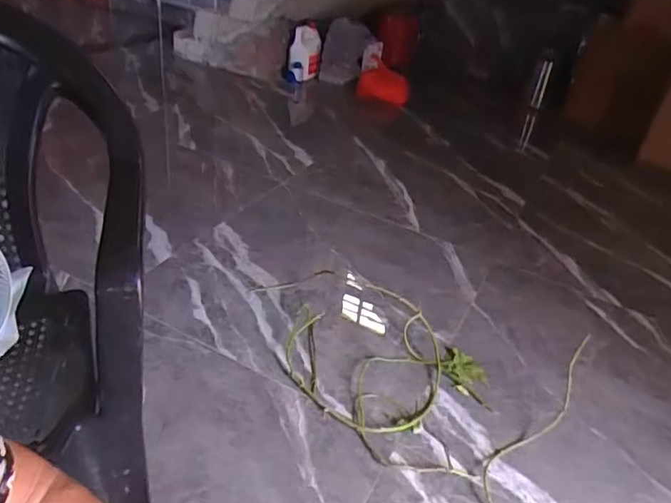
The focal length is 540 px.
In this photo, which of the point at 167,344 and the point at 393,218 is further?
the point at 393,218

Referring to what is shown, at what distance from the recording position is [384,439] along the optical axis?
1.00 metres

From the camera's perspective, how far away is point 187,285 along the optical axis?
120.6cm

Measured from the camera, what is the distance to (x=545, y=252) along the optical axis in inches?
57.23

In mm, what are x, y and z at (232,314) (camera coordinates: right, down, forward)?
(-221, 135, 1166)

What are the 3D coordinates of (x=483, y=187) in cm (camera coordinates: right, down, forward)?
(41.6, -18.0, 150.6)

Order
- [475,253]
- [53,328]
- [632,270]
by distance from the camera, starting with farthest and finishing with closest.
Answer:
1. [632,270]
2. [475,253]
3. [53,328]

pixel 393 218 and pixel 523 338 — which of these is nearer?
pixel 523 338

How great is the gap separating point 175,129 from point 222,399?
86.5cm

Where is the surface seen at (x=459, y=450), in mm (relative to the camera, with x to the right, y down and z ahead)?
(233, 374, 1014)

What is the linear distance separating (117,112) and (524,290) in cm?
102.7

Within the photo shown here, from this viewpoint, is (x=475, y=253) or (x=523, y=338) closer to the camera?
(x=523, y=338)

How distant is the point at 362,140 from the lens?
1535 millimetres

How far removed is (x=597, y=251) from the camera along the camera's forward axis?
4.947ft

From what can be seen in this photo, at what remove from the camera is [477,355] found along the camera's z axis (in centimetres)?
117.2

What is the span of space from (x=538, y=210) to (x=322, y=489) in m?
1.01

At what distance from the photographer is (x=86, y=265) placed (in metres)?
1.23

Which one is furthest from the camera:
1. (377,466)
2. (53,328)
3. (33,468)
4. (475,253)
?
(475,253)

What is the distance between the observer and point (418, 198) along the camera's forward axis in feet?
4.84

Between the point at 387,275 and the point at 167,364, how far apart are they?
1.758 feet

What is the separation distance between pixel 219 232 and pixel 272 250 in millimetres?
148

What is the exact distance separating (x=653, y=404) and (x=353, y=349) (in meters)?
0.68

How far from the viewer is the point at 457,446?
1018 mm
